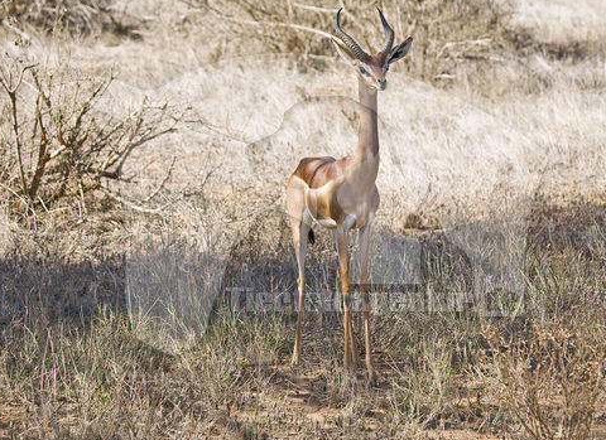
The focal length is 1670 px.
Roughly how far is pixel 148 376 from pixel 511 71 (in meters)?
16.4

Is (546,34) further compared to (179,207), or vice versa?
(546,34)

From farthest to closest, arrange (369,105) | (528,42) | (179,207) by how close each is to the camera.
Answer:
(528,42) → (179,207) → (369,105)

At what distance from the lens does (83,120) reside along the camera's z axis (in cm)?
1552

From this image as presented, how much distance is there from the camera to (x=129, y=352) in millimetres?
9554

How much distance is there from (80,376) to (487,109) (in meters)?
12.9

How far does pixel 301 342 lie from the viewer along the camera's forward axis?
9865 millimetres

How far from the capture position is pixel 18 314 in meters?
10.7

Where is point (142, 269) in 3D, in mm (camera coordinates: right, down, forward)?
(-1123, 343, 11674)

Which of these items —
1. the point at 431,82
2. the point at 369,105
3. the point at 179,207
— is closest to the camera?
the point at 369,105

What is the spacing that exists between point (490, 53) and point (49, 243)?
1481cm

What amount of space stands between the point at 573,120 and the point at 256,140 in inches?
165

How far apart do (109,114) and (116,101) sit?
111 inches

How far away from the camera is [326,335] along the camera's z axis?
10.4 metres

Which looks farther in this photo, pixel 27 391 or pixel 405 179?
pixel 405 179

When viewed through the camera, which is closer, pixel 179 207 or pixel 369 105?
pixel 369 105

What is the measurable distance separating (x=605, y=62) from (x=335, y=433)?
17934 mm

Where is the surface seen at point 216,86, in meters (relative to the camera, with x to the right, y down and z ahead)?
(-1.14, -1.76, 22.07)

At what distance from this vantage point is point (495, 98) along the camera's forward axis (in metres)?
22.0

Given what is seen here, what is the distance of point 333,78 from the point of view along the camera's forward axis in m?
23.7

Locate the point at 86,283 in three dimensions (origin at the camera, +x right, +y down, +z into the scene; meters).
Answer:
(-1.54, 0.45, 11.92)

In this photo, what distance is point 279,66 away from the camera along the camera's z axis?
2542 centimetres

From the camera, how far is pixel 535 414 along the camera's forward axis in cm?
773
